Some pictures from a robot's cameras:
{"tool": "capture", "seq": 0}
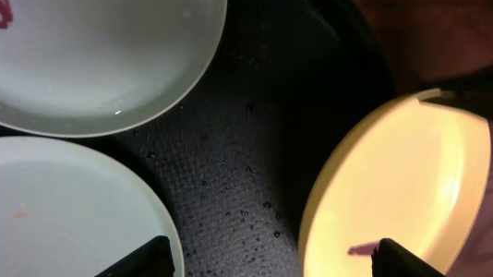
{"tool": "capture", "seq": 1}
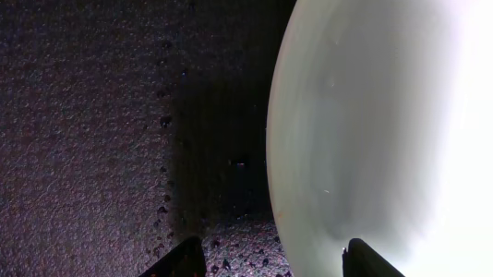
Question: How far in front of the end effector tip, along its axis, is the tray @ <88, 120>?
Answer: 0.9 in

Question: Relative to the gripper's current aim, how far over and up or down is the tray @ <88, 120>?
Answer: 2.4 in left, 1.5 in up

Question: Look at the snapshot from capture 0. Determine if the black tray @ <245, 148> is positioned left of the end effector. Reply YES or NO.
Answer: YES

